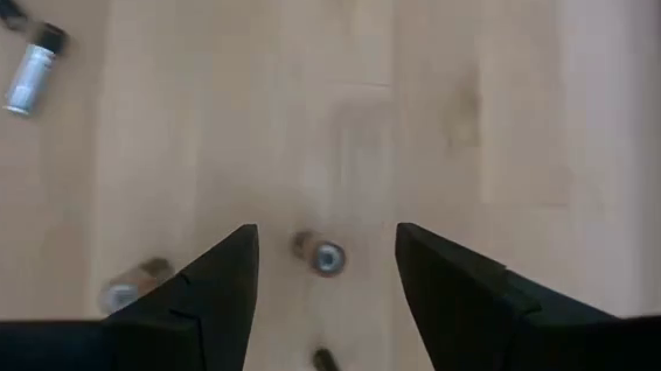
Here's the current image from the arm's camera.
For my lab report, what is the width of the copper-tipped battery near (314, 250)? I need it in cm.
1.5 cm
